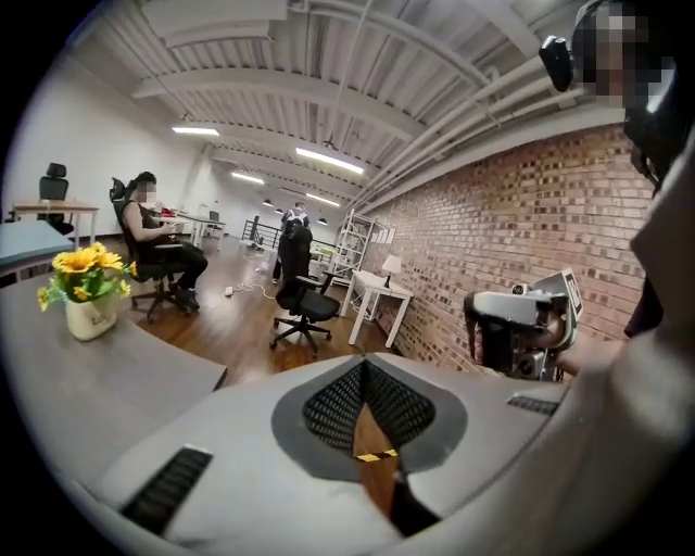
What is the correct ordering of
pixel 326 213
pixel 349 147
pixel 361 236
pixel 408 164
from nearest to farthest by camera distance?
pixel 408 164 < pixel 349 147 < pixel 361 236 < pixel 326 213

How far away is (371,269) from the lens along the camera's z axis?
10.666 ft

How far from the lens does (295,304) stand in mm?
1252

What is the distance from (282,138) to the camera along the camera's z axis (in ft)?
8.547

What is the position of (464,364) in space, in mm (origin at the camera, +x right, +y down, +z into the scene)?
(777, 702, 1013)

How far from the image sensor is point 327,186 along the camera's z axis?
14.780ft

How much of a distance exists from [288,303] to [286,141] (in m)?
3.354

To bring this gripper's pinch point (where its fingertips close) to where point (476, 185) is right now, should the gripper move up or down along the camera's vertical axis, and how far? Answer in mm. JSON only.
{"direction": "up", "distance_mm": 880}

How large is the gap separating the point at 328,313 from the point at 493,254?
1.380 m

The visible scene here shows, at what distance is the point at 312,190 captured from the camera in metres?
4.885

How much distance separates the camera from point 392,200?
3145 millimetres

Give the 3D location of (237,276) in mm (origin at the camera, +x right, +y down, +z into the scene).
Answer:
(-2090, 82, 2376)

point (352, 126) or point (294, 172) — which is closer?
point (352, 126)

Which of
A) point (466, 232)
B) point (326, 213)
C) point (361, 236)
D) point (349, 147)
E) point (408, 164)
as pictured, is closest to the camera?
point (466, 232)

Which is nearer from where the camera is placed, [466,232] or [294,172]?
[466,232]

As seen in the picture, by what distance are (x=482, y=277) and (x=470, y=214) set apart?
61.3 cm

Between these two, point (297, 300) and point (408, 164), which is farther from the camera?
point (408, 164)

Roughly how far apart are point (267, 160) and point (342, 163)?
3.077m

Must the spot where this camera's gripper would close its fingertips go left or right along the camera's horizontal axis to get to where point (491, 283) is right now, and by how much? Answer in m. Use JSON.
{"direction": "right", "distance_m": 0.931}

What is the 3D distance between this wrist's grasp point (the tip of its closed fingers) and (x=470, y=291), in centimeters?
135.9

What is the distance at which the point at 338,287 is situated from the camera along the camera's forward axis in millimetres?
3664

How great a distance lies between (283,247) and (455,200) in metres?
1.758

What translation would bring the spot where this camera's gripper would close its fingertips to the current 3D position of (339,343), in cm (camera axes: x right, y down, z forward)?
(-22.9, 69.3, 148.3)

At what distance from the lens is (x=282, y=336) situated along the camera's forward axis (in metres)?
1.308

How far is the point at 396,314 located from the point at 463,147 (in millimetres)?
2197

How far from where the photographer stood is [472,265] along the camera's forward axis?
1.185 metres

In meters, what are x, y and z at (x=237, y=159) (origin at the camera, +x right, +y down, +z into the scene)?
(-3.606, -3.288, 3.522)
